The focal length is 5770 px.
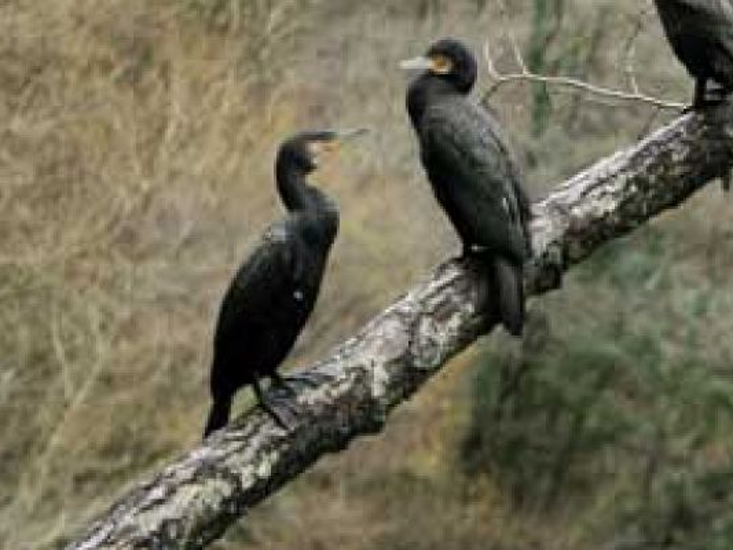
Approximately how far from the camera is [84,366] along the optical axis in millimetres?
41396

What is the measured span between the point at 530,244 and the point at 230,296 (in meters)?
3.29

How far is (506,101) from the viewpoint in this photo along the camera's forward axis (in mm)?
47103

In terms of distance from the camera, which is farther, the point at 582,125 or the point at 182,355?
the point at 582,125

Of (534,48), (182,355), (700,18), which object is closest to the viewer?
(700,18)

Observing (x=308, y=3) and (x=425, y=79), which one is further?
(x=308, y=3)

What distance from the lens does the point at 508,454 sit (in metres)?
51.4

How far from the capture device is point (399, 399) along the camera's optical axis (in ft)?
35.8

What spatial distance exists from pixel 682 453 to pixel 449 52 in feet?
119

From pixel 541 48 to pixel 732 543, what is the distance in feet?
15.7

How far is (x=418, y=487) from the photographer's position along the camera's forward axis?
161ft

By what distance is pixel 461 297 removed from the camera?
11.6 metres

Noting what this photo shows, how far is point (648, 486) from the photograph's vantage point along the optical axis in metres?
51.0

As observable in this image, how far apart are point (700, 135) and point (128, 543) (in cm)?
266

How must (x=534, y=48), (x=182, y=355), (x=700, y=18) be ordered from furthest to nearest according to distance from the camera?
(x=534, y=48)
(x=182, y=355)
(x=700, y=18)

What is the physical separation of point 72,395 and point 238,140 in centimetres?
435

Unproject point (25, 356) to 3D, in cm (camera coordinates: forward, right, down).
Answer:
(4183, -247, 59)

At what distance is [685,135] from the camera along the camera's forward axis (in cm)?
1196

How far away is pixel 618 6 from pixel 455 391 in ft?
12.2

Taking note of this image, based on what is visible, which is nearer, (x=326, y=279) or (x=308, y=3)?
(x=326, y=279)

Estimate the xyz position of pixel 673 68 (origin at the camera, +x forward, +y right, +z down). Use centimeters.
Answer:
(5102, 271, -183)

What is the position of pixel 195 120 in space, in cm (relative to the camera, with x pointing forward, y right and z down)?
(4397, -130, -118)

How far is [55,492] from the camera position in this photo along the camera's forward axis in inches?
1607
